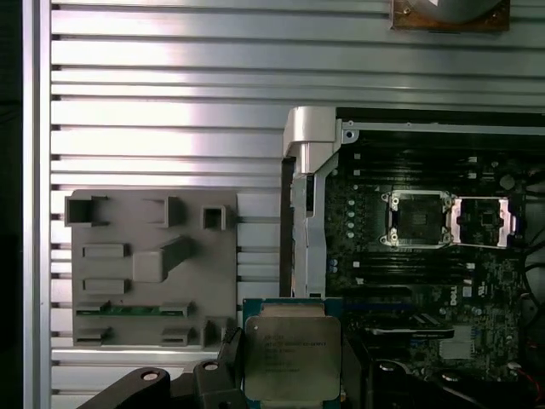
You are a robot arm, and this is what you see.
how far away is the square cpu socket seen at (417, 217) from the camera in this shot Its depth is about 0.435 meters.
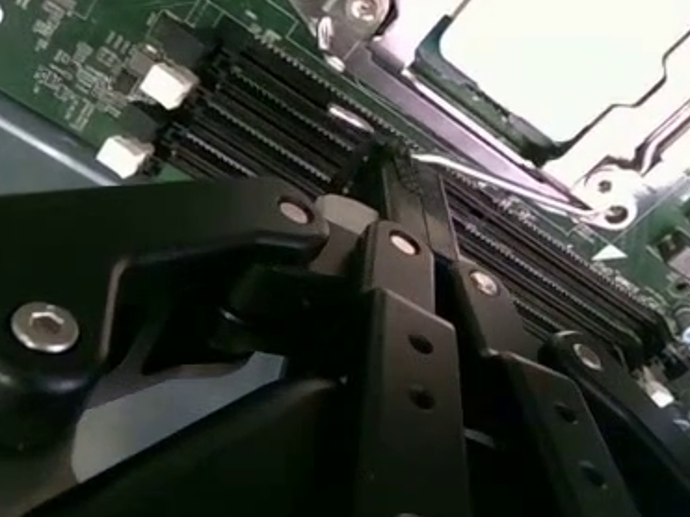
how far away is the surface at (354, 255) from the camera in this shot Its depth is about 0.121 meters.
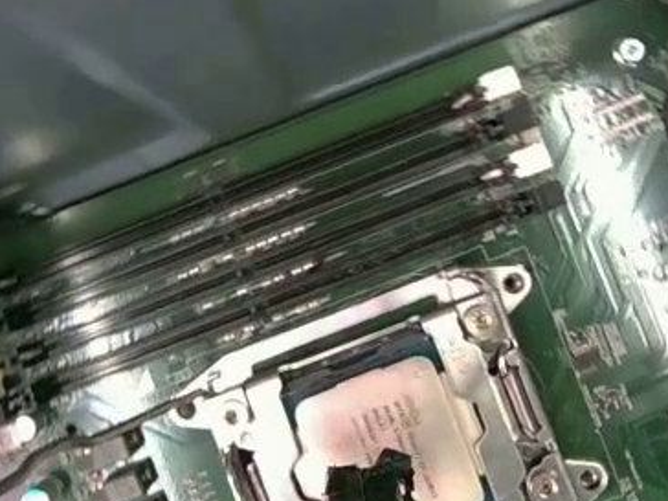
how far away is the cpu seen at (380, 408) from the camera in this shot Its depth is about 0.191 meters.
